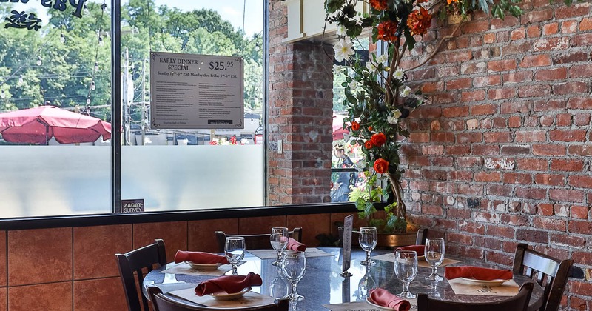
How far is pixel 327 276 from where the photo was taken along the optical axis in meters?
2.55

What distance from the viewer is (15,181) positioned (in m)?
3.20

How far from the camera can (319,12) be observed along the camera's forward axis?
3977 mm

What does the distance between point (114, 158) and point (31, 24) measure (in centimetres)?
80

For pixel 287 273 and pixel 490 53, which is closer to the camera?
pixel 287 273

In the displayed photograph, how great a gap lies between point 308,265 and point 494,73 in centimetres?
143

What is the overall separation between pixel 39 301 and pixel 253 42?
187cm

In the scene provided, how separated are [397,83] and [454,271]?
65.0 inches

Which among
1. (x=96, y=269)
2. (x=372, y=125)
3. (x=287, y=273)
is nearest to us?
(x=287, y=273)

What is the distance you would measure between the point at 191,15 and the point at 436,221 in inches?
72.8

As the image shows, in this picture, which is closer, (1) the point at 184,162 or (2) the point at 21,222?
(2) the point at 21,222

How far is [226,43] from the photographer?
148 inches

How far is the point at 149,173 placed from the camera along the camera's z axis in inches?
139

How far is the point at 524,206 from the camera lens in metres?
3.16

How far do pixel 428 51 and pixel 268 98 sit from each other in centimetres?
100

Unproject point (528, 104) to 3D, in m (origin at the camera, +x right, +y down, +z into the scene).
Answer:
(1.14, -0.25, 3.13)

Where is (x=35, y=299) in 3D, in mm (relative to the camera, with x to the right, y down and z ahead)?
(-1259, 694, 3082)

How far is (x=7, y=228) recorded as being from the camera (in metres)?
3.02

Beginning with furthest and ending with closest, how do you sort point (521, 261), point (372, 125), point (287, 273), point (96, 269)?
point (372, 125), point (96, 269), point (521, 261), point (287, 273)

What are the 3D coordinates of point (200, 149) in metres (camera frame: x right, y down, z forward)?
(-0.55, -0.04, 3.67)

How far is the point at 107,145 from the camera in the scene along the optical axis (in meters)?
3.43

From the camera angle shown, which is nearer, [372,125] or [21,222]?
[21,222]

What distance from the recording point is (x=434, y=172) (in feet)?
12.1
